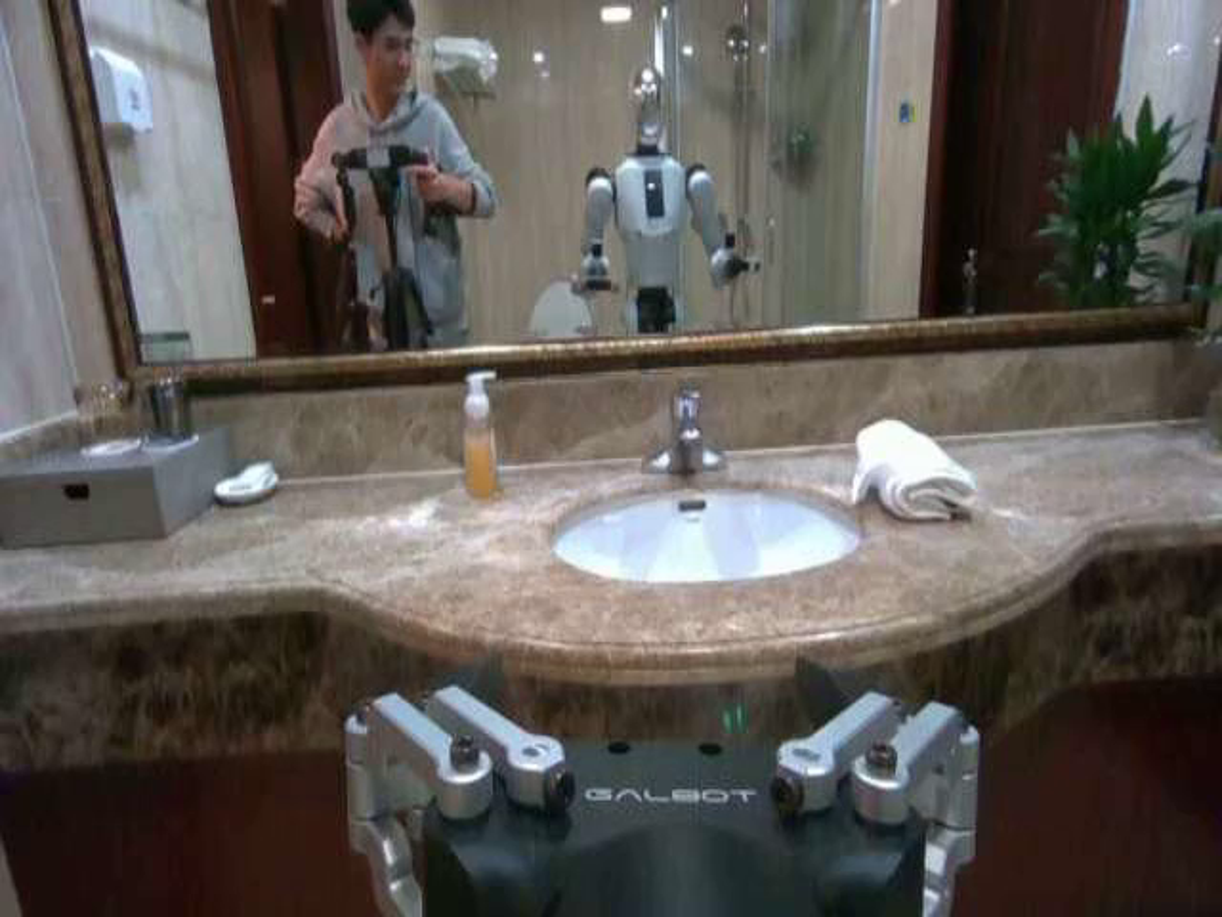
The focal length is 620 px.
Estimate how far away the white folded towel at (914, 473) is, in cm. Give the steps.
Physical size ~ 13.1 cm
Edge pixels: (898, 518), (928, 436)
Apparent size = sqrt((928 - 898)**2 + (518 - 436)**2) = 87 px
Distance from the camera = focal length * physical size / apparent size = 620 * 13.1 / 87 = 93.4 cm
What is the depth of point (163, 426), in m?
1.025
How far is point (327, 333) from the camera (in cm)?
215.2
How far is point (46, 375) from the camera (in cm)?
102.6
